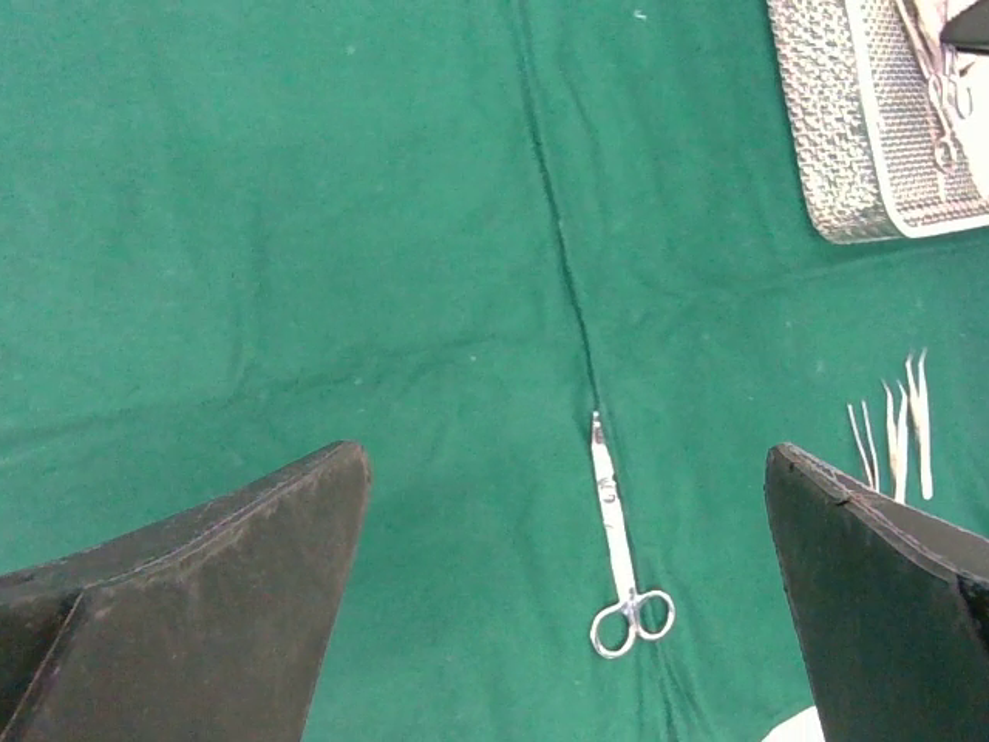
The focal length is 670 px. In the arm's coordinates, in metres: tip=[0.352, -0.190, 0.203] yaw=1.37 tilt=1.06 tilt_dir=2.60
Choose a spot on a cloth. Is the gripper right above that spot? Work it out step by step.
Cloth: at (405, 228)
Where the gripper would land: (367, 440)
Gap right in the picture ≈ 0.013 m
Gap up in the picture ≈ 0.102 m
Picture right, in the arm's axes = (cos(yaw), sin(yaw)) = (cos(1.37), sin(1.37)) = (0.199, 0.980)
Picture up, in the arm's axes = (-sin(yaw), cos(yaw)) = (-0.980, 0.199)
Move = gap right × picture right + gap up × picture up = 0.013 × (0.199, 0.980) + 0.102 × (-0.980, 0.199) = (-0.097, 0.033) m
New position = tip + move = (0.352, -0.190) + (-0.097, 0.033) = (0.255, -0.157) m
Distance to move = √((-0.097)² + 0.033²) = 0.102 m
Lined up (within 0.02 m)? 0.102 ≥ 0.02, so no
